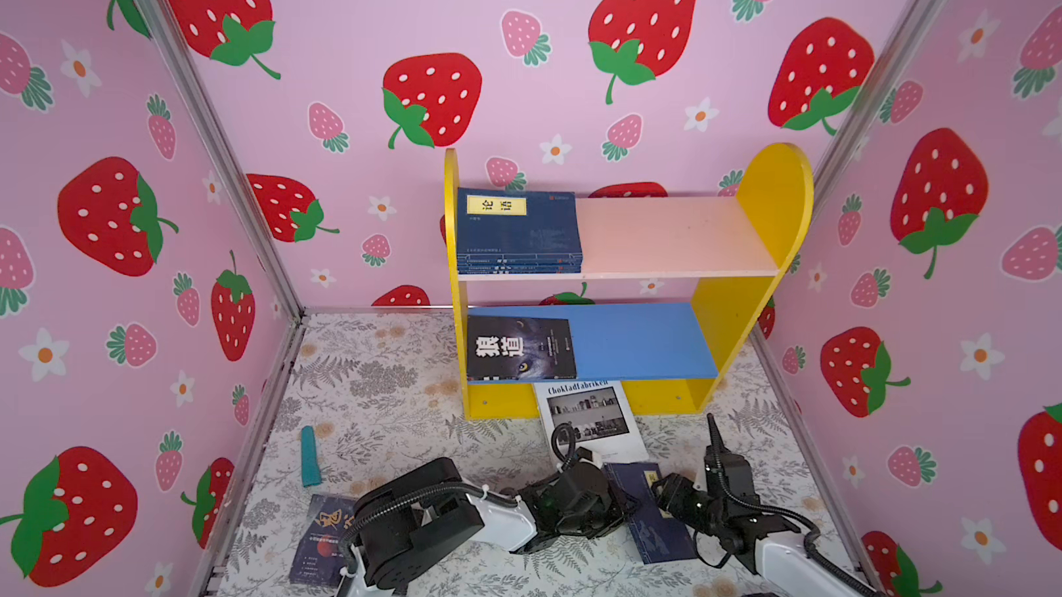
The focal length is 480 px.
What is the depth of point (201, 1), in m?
0.76
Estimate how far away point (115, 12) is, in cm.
70.0
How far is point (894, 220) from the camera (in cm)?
82.8
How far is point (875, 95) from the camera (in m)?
0.85
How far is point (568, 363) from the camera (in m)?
0.94
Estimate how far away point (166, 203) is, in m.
0.78
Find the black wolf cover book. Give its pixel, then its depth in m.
(501, 348), 0.954 m
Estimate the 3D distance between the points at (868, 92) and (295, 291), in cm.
127.6
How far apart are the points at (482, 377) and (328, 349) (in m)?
0.46
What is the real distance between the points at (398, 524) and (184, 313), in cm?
62.0
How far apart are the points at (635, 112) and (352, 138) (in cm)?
54.9
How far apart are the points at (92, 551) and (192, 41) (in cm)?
80.8
